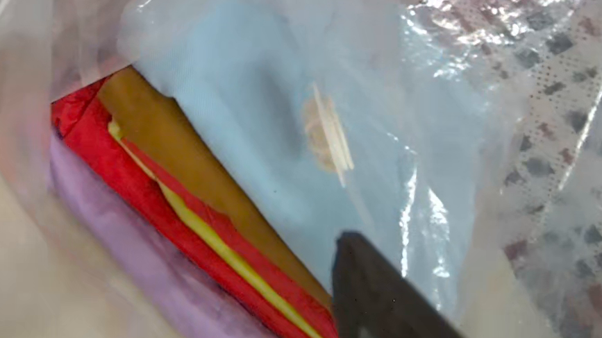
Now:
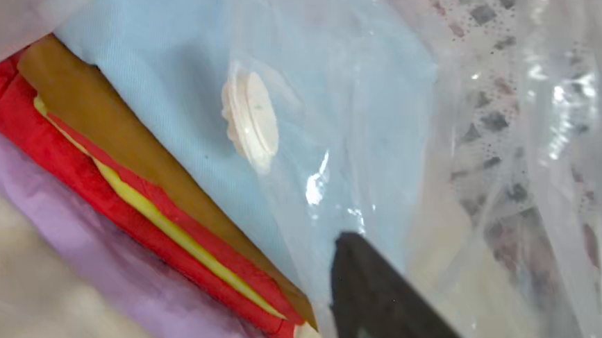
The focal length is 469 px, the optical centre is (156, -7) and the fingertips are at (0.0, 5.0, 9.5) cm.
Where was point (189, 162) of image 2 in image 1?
[257, 195]
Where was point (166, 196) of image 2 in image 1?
[231, 225]
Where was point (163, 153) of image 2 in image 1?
[232, 185]
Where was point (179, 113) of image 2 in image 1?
[250, 148]
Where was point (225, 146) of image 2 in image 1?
[293, 183]
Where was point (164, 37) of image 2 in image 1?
[239, 76]
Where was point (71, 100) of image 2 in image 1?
[146, 128]
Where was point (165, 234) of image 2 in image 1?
[224, 261]
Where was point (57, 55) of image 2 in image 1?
[136, 87]
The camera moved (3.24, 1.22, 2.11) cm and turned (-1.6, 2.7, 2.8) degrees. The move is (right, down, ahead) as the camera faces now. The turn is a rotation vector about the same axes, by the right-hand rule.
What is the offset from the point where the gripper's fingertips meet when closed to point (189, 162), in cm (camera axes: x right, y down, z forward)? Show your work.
In image 1: (257, 195)
Lens distortion: small
Corrected for the turn = (257, 195) rotated by (1.6, -2.7, -2.8) degrees = (242, 173)
Parallax in x = 242 - 189 = 53 px
Pixels from centre = 242 - 156 = 86 px
Depth = (focal length × move right - pixels from centre × move ahead) / parallax = (469 × 3.24 - 86 × 2.11) / 53 = (1519.56 - 181.46) / 53 = 1338.1 / 53 = 25.2 cm
Right of the camera ≈ 1.8 cm
Down from the camera ≈ 8.5 cm
From the fingertips = (right, down, depth) - fingertips = (1.8, 8.5, 25.2) - (0.0, 5.0, 9.5) = (1.8, 3.5, 15.7) cm
If I closed now, would that point be between the fingertips? no
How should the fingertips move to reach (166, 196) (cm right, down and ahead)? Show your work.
In image 1: (231, 225)
Lens distortion: small
Corrected for the turn = (231, 225) rotated by (1.6, -2.7, -2.8) degrees = (218, 204)
Parallax in x = 218 - 166 = 52 px
Pixels from centre = 218 - 156 = 62 px
Depth = (focal length × move right - pixels from centre × move ahead) / parallax = (469 × 3.24 - 62 × 2.11) / 52 = (1519.56 - 130.82) / 52 = 1388.74 / 52 = 26.7 cm
Right of the camera ≈ 0.6 cm
Down from the camera ≈ 10.8 cm
From the fingertips = (right, down, depth) - fingertips = (0.6, 10.8, 26.7) - (0.0, 5.0, 9.5) = (0.6, 5.8, 17.2) cm
If I closed now, would that point be between the fingertips? no
